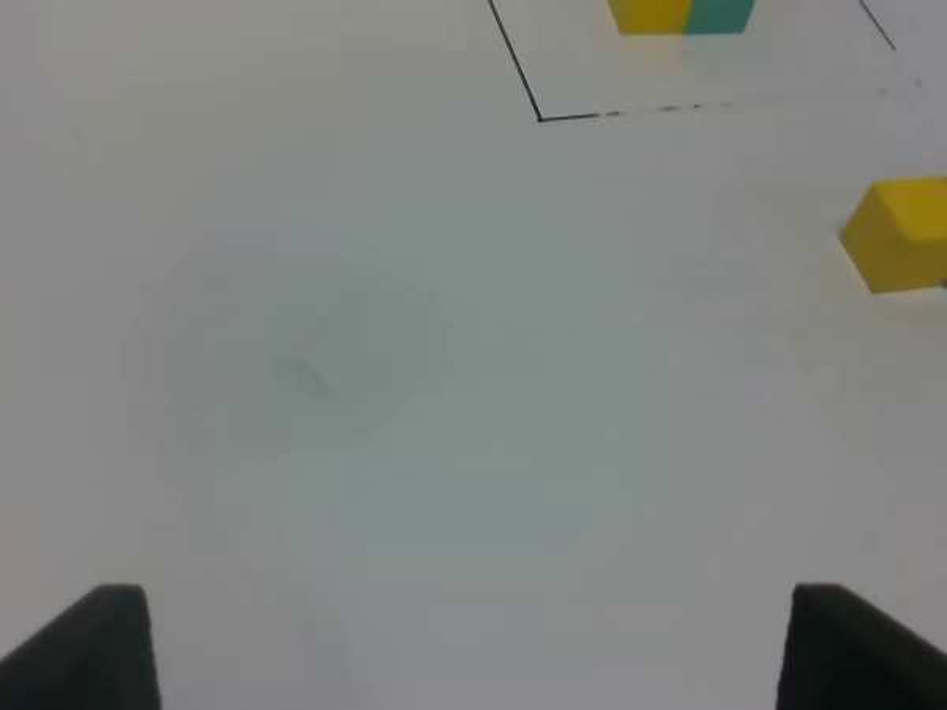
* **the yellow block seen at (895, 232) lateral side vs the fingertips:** right
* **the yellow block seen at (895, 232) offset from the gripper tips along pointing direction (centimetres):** 32.8
